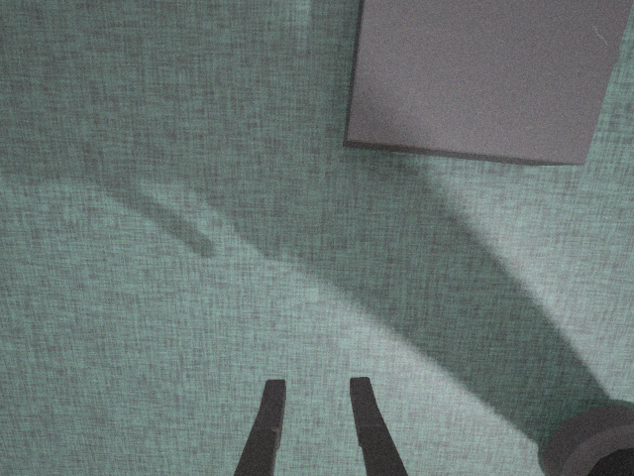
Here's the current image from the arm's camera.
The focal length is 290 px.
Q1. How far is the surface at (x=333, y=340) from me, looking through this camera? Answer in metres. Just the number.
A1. 0.214

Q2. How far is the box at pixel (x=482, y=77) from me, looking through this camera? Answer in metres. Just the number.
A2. 0.137

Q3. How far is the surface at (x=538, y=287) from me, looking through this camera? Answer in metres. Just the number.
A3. 0.201

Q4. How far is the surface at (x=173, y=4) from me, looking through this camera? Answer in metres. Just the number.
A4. 0.168

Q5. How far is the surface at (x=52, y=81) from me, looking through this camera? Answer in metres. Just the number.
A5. 0.178

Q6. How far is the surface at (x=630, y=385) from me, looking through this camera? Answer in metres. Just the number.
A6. 0.217

